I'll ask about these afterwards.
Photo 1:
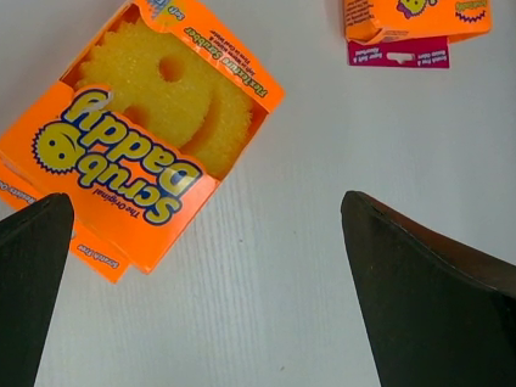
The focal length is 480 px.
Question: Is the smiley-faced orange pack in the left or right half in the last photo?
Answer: left

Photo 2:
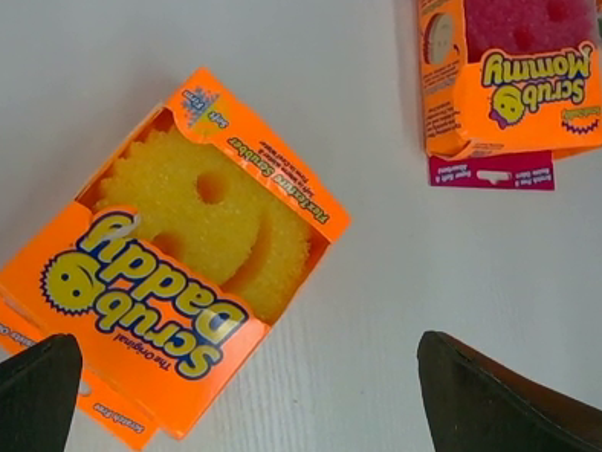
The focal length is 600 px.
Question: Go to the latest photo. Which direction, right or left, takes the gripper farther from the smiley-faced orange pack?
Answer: right

